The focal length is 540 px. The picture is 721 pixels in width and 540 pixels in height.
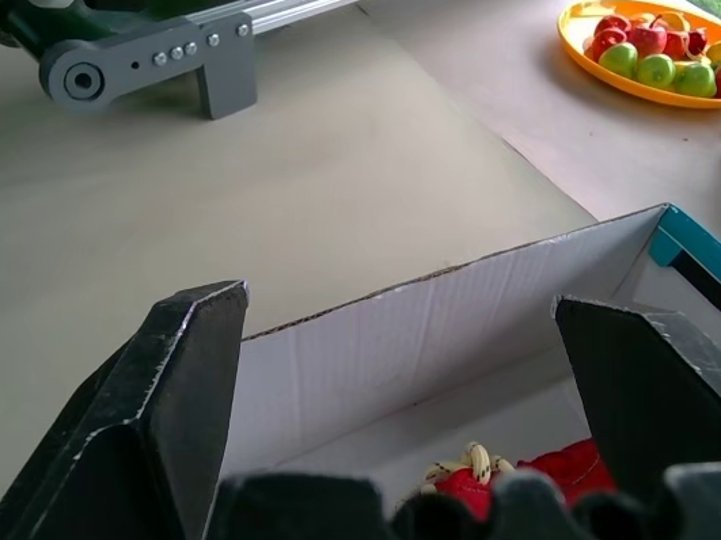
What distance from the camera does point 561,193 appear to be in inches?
14.21

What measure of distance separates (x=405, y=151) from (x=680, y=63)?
0.29 metres

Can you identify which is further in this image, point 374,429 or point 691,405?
point 374,429

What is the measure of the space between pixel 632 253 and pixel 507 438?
0.322 feet

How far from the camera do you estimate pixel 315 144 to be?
1.213 ft

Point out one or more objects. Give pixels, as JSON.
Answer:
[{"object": "shoe", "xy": [556, 474]}]

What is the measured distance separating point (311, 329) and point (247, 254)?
0.14m

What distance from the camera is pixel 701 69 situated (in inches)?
17.44

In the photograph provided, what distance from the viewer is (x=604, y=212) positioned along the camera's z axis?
352mm

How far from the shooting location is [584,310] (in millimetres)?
92

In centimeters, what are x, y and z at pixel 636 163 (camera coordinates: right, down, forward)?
(20.5, -8.0, 39.6)

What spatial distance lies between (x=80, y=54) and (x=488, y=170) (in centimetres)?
25.5

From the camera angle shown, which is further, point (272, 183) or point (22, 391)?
point (272, 183)

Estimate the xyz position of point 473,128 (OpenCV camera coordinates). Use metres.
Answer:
(0.085, -0.108, 0.407)

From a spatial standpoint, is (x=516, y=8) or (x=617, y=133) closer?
(x=617, y=133)

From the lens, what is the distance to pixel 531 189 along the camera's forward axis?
361 mm

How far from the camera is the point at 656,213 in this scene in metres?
0.22

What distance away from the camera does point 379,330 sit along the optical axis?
0.613 feet
